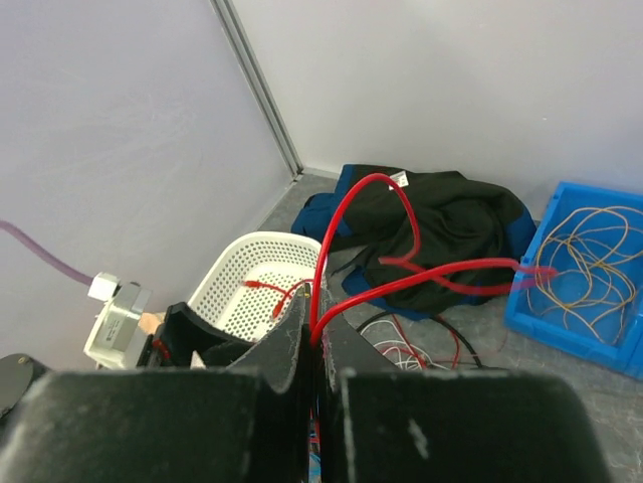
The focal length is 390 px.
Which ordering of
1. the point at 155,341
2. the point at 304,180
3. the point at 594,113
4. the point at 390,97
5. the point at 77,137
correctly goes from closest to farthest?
the point at 155,341 < the point at 594,113 < the point at 77,137 < the point at 390,97 < the point at 304,180

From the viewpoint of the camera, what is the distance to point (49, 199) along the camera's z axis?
0.660m

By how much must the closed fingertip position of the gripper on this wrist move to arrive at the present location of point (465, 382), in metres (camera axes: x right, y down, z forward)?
(0.015, -0.009, -0.115)

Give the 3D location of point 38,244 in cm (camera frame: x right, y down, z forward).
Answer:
(-48.2, 0.3, 66.6)

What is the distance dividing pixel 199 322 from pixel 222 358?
43 mm

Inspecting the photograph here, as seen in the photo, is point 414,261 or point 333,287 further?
point 333,287

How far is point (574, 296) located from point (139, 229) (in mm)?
798

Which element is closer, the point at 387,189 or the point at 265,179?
the point at 387,189

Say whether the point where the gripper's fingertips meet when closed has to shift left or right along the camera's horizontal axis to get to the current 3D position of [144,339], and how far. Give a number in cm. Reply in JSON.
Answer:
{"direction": "left", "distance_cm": 14.1}

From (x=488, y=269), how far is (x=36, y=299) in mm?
766

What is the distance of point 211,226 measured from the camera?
3.097 ft

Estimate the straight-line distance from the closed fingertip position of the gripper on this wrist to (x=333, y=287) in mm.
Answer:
626

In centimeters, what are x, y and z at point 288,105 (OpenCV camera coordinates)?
(-7.4, -32.7, 93.7)

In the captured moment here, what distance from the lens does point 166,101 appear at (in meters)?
0.774

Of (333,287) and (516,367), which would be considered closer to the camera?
(516,367)

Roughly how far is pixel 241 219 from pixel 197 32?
1.419 feet

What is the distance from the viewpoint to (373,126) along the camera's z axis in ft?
2.714

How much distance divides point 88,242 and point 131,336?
52.3 centimetres

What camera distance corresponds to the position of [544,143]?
63.4cm

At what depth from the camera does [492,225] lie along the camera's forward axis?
1.904 feet

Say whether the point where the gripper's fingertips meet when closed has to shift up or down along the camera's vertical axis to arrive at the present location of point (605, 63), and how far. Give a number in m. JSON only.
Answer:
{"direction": "up", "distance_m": 0.253}

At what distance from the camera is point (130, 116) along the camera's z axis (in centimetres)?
72.8

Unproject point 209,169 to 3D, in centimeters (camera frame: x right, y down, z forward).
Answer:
(-25.2, -16.6, 89.6)

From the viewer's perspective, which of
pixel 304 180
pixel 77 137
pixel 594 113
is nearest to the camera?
pixel 594 113

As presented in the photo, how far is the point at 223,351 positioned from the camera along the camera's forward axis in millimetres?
388

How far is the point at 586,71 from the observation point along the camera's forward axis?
0.525 metres

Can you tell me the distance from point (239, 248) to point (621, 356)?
2.146 feet
